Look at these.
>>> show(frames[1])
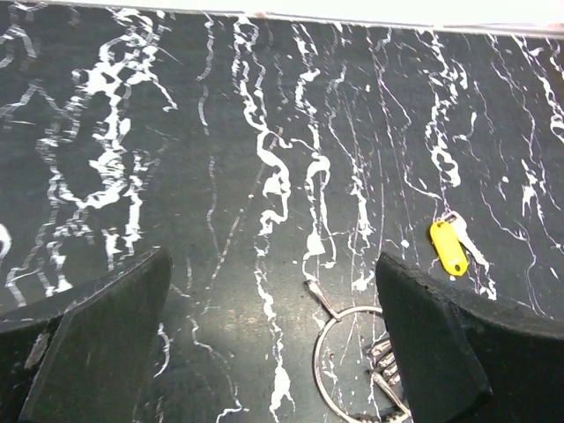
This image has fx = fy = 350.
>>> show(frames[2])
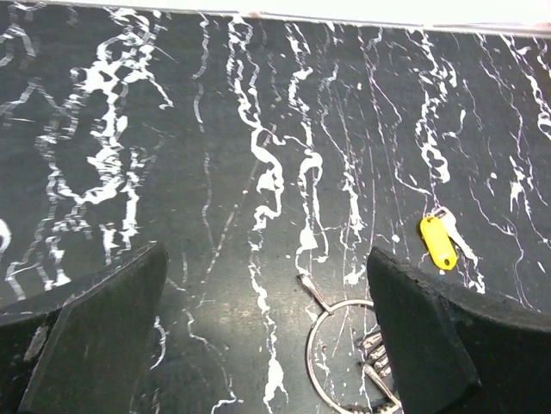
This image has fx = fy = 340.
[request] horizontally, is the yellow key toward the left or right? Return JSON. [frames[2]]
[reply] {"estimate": "right"}
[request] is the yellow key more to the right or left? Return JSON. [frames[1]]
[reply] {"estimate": "right"}
